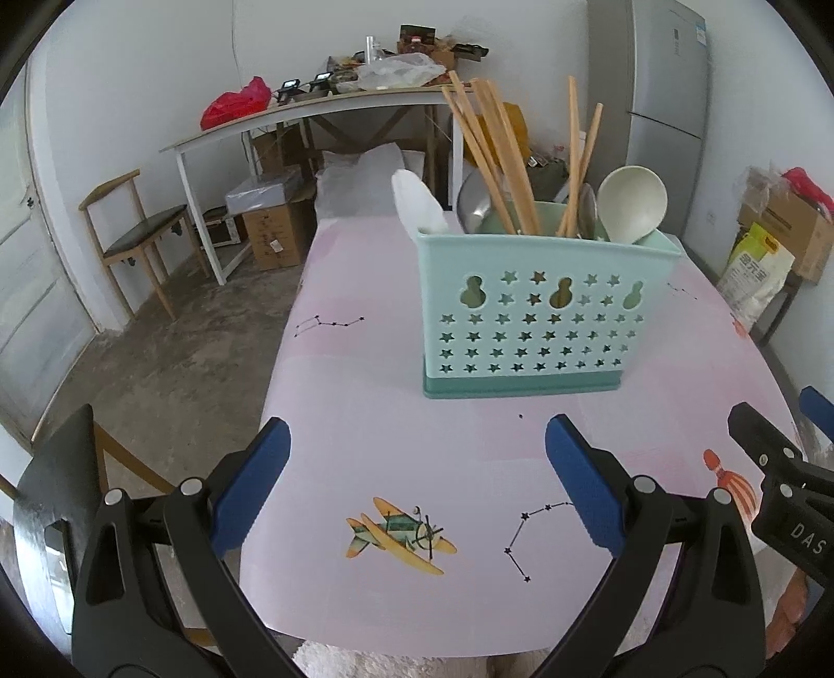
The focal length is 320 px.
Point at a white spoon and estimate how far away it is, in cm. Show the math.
Location: (417, 204)
Edges: (397, 214), (433, 196)
Span in pixels = √((433 − 397)² + (214 − 196)²) = 40 px
Physical span ≈ 2.4 cm
Distance = focal length × physical span / span in pixels = 320 × 2.4 / 40 = 19.2 cm
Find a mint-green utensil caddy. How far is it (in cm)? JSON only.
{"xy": [537, 318], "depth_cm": 20.9}
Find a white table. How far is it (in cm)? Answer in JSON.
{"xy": [313, 110], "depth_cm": 79.0}
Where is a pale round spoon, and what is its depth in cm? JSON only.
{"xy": [631, 204], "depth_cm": 18.7}
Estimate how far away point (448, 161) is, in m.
1.615
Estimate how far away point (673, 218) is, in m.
1.488
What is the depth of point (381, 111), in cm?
161.7
